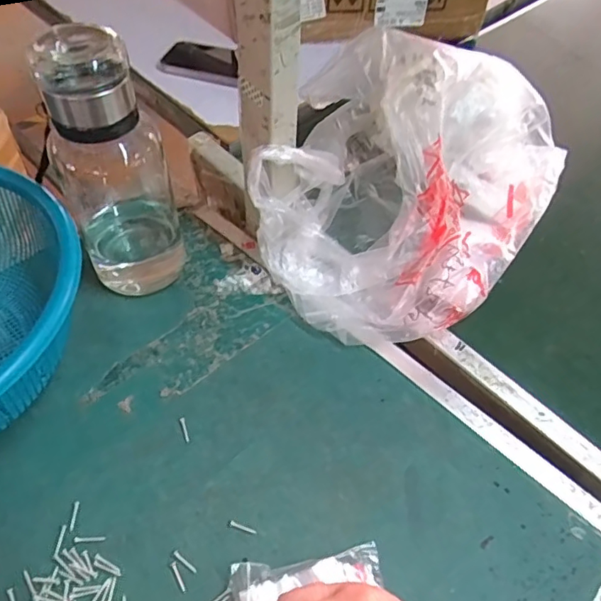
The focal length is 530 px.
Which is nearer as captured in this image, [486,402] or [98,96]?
[98,96]

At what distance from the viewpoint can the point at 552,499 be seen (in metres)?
0.411

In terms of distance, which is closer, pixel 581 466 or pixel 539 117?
pixel 581 466

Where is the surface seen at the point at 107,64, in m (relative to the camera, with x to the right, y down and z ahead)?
(-0.134, -0.164, 0.379)

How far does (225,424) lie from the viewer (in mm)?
441

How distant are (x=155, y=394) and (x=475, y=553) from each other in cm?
28.1

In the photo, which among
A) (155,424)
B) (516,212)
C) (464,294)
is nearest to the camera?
(155,424)

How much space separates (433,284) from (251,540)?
257 mm

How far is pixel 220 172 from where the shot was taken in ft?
2.058

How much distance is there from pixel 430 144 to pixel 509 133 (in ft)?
0.449

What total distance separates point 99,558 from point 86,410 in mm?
120

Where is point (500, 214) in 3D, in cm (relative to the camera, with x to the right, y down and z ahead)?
(21.7, -9.3, 57.9)

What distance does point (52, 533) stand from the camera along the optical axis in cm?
38.4

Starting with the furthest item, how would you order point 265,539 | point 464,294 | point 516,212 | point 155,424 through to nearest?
point 516,212 > point 464,294 > point 155,424 > point 265,539

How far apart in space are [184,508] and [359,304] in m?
0.230

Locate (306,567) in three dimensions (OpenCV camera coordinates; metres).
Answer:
(0.004, 0.184, 0.363)

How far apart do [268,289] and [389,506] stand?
0.237 metres

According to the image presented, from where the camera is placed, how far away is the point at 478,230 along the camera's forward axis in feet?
1.849

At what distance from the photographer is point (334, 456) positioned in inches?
16.76

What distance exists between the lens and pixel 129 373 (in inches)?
18.45

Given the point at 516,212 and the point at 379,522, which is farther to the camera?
the point at 516,212

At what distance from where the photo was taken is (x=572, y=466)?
428 mm

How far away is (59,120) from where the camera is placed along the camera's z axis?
1.295 feet
